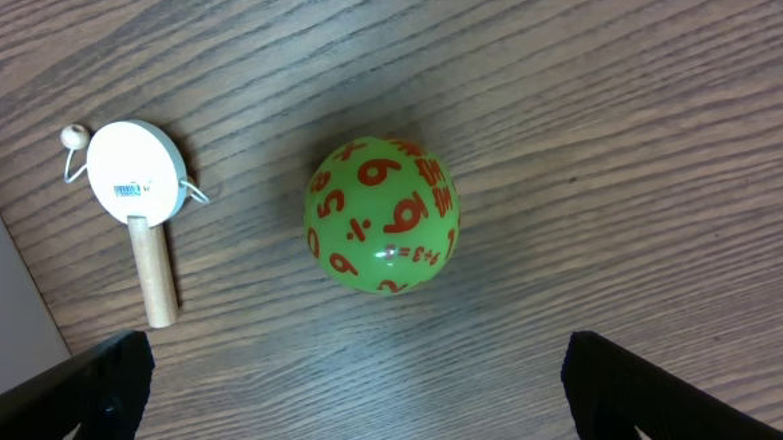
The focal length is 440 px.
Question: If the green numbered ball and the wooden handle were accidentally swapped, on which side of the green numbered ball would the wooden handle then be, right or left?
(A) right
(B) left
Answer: A

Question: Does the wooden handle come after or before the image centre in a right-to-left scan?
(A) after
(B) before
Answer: A

